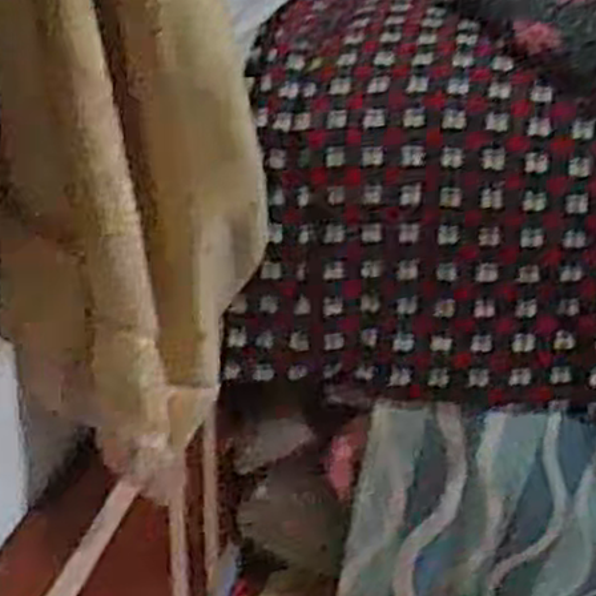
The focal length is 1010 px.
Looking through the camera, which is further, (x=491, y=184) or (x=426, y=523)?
(x=426, y=523)

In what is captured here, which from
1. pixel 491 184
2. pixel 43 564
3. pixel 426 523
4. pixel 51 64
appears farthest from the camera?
pixel 426 523

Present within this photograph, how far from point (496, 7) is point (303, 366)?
511mm

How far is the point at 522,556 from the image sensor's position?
125.0 centimetres

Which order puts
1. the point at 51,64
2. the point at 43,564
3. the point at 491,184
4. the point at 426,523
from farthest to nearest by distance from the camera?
the point at 426,523 → the point at 491,184 → the point at 43,564 → the point at 51,64

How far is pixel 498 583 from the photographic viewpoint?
1263 millimetres

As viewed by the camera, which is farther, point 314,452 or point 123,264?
point 314,452

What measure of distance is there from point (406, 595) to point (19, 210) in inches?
31.18

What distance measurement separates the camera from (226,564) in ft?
4.590

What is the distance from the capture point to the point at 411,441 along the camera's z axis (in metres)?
1.235

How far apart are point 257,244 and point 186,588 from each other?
26.08 inches

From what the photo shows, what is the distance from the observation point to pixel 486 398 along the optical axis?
3.911ft

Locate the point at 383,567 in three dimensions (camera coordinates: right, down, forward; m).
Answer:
(0.113, 0.353, 1.298)

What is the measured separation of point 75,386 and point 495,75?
2.158ft

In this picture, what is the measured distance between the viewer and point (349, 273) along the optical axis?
1205 mm

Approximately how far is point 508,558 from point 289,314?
16.44 inches

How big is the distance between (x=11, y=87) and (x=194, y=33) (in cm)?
13.6

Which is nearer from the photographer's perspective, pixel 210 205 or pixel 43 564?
pixel 210 205

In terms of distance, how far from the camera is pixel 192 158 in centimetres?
68.2

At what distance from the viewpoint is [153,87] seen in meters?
0.664

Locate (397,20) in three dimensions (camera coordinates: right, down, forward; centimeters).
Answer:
(12.4, -34.3, 127.3)

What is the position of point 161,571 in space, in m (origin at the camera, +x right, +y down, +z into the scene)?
(-0.160, 0.322, 1.176)

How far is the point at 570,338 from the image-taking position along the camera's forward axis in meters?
1.152
